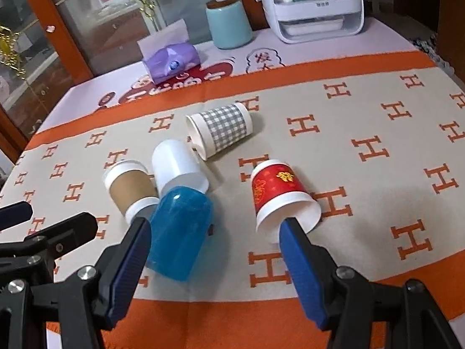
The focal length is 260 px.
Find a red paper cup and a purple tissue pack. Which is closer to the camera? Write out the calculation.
Red paper cup: pixel (280, 196), depth ≈ 24.8 cm
Purple tissue pack: pixel (173, 59), depth ≈ 61.6 cm
Comparison: 24.8 < 61.6
Closer to the camera: red paper cup
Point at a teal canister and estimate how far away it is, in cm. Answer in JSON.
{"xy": [227, 17], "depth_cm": 60.0}
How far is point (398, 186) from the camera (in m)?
0.272
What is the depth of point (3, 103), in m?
1.025
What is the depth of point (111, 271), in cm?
8.1
